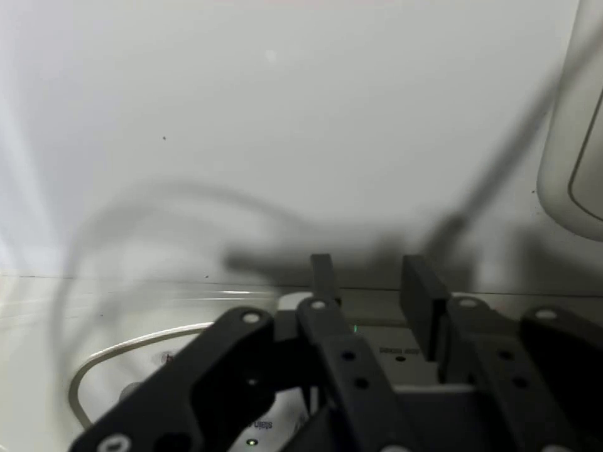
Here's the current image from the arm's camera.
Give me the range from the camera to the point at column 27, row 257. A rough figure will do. About 30cm
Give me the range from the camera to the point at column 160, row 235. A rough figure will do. About 30cm
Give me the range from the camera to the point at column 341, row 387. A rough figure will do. About 9cm
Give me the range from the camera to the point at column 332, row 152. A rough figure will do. About 27cm
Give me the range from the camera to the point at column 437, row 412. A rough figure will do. About 9cm
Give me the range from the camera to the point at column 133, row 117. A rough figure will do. About 26cm
